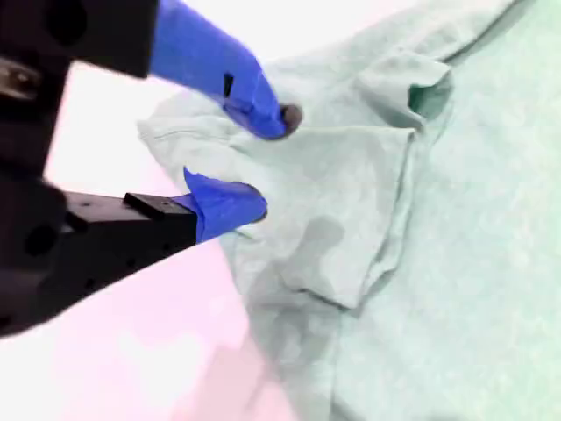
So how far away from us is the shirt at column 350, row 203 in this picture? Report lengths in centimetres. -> I'd estimate 14.8 cm.
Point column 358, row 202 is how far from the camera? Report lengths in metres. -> Close to 0.145 m.
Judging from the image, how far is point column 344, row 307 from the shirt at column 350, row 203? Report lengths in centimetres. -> Roughly 4.4 cm.
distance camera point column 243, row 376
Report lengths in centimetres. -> 16.7 cm.
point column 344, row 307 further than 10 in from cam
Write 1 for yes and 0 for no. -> 0
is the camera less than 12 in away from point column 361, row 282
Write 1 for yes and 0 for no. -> 1
